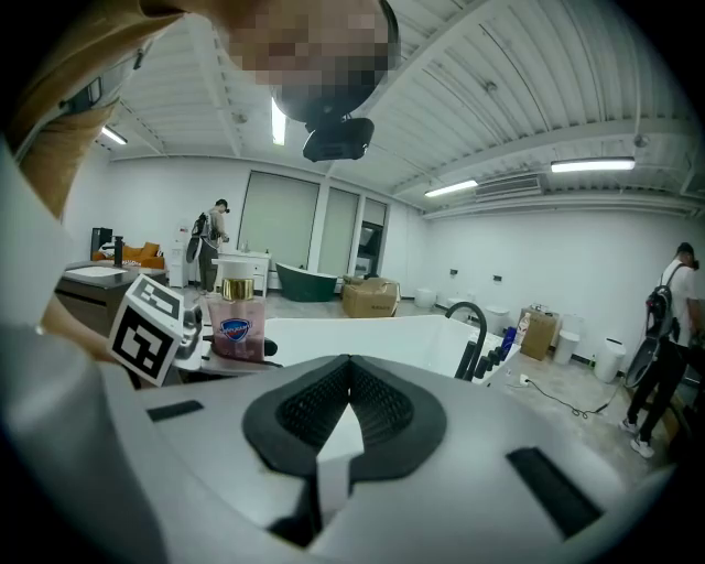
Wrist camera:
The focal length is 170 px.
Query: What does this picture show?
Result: A wide fisheye view over a gripper shows a bright white room with bathroom fixtures, cardboard boxes, a pink soap bottle nearby and people wearing backpacks.
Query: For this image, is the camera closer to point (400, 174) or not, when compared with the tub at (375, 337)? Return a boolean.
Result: false
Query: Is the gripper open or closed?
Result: The gripper's fingers look closed, with their tips meeting.
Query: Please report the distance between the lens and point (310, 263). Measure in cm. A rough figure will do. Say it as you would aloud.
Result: three hundred sixty-nine centimetres
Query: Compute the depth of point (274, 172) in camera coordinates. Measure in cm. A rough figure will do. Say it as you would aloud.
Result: three hundred ten centimetres
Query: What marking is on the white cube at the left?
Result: It has black and white square marker patterns on its faces.
